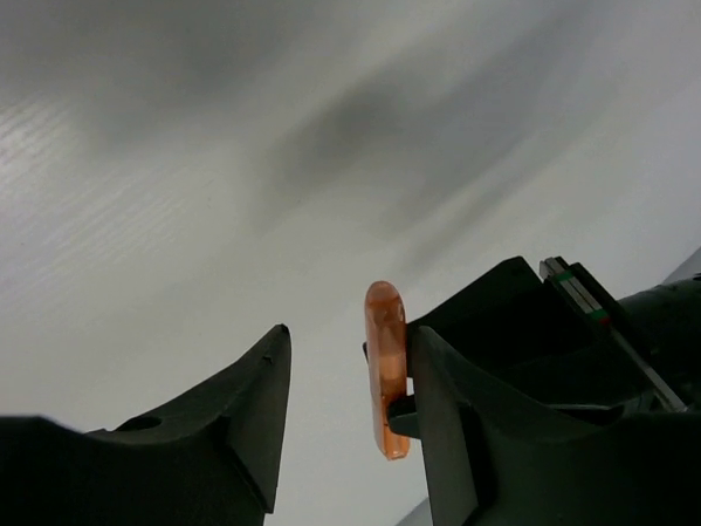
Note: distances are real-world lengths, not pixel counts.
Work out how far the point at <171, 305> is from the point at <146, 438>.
~9.6 inches

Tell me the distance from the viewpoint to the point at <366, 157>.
~12.2 inches

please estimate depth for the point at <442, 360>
~4.3 inches

